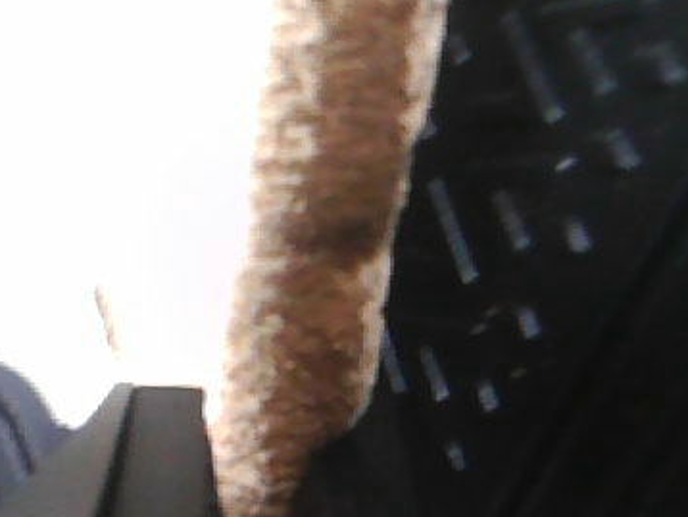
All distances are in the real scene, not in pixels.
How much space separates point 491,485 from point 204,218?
5.5 centimetres

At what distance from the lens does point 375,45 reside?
77 millimetres

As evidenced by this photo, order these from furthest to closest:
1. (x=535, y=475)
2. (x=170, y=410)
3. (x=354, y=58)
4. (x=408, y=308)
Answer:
(x=408, y=308) → (x=535, y=475) → (x=170, y=410) → (x=354, y=58)

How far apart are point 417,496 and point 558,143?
5.6cm

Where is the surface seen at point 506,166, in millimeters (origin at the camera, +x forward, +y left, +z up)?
(137, -23, 13)

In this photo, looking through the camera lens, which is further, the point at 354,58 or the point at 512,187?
the point at 512,187

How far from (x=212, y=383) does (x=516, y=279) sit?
0.053 m

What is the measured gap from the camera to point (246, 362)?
0.091 m

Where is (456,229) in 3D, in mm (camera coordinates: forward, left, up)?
(144, -17, 4)

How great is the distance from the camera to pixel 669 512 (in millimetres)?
115

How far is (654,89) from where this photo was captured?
0.387ft

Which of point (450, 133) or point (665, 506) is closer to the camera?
point (665, 506)

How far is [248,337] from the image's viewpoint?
90 millimetres

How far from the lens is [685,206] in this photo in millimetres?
114

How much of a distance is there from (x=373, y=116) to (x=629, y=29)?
55 millimetres

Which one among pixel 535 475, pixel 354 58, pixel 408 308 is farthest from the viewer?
pixel 408 308

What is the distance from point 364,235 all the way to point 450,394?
63mm

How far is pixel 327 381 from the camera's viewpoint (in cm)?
9.3

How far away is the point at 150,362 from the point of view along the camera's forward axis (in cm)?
16.5

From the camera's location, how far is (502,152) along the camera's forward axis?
0.137 m

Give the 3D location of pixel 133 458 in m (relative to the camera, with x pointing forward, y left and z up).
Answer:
(0.099, 0.022, -0.021)

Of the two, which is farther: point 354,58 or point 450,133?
point 450,133

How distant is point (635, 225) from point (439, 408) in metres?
0.042
